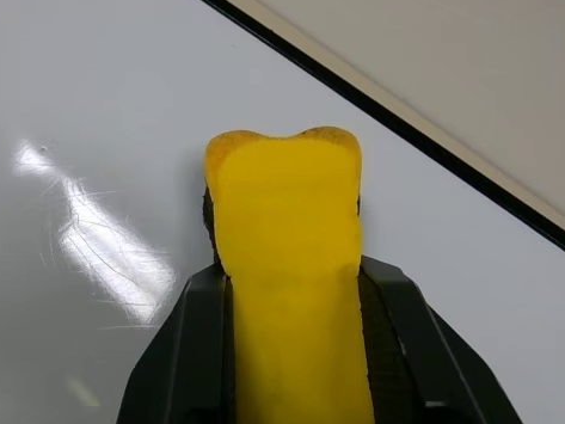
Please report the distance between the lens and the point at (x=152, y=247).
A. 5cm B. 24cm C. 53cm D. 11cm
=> D
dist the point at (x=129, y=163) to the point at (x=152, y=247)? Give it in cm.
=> 2cm
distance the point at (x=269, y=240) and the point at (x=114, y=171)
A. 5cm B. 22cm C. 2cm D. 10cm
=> A
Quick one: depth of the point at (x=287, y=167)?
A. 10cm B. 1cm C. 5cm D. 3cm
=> A
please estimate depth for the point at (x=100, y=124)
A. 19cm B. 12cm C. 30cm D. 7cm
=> B
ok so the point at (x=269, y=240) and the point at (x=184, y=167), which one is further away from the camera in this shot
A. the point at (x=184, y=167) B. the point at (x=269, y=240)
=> A
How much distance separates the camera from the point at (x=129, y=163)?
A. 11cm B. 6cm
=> A
